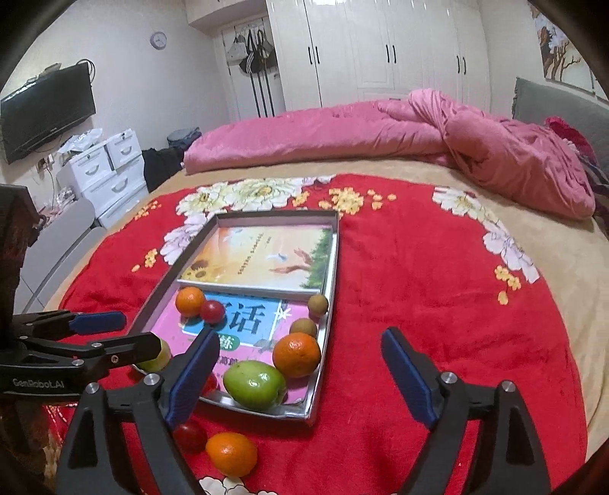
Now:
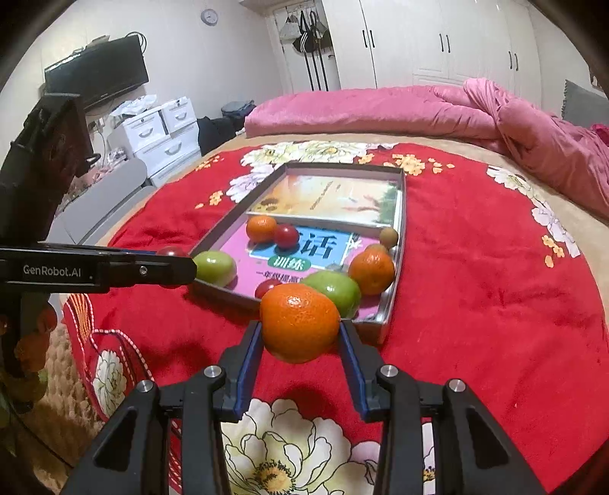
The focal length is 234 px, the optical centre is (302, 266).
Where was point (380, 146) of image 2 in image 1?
[316, 180]
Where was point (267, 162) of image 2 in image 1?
[201, 210]
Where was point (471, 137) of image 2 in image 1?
[417, 153]
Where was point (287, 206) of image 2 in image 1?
[216, 270]
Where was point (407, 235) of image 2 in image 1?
[338, 297]
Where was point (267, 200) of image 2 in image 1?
[197, 263]
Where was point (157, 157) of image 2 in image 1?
[104, 195]
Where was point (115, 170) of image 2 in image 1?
[64, 212]
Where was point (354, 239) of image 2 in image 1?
[283, 307]
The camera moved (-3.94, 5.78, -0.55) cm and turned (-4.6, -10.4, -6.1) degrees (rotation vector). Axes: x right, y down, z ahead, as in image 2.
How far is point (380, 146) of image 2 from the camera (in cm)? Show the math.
In image 1: (316, 180)
Lens distortion: too large to triangulate
Depth by eye ~ 46.5 cm
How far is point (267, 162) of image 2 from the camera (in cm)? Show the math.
In image 1: (201, 210)
Lens distortion: too large to triangulate
Depth by eye ~ 49.1 cm
